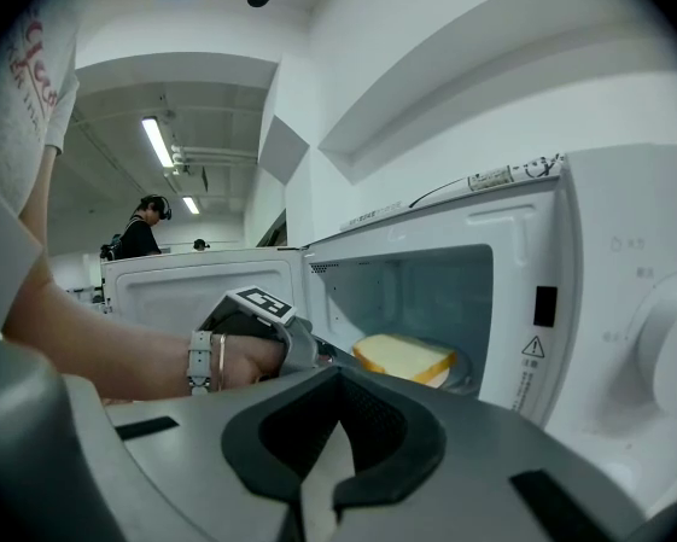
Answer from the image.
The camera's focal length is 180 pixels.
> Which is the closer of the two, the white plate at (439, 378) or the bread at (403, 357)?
The white plate.
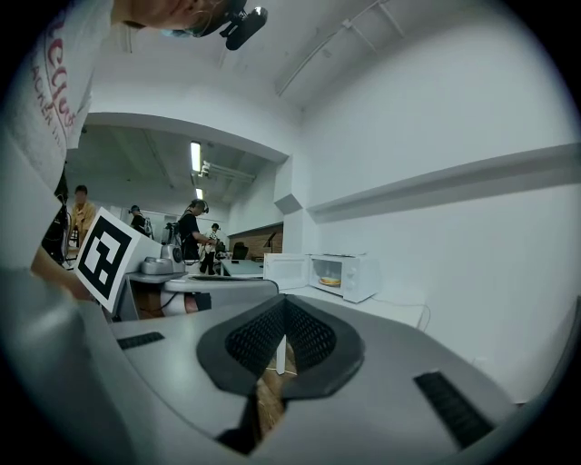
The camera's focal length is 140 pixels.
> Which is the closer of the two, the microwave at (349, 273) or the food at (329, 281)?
The microwave.
